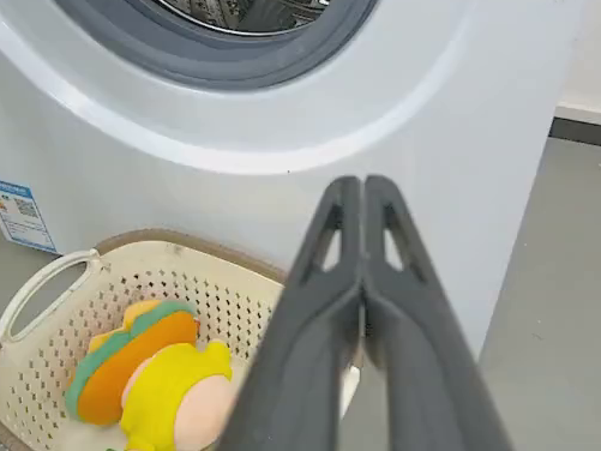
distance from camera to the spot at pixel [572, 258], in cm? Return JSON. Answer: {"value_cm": 79.5}
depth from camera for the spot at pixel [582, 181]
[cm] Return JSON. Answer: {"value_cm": 91.2}
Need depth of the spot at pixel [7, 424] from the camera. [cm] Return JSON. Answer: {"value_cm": 51.2}
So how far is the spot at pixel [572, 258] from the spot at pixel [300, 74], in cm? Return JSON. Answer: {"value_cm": 51.6}
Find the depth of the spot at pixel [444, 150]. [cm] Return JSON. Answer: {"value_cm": 46.5}
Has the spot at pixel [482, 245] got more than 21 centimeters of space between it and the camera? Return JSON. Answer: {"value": true}
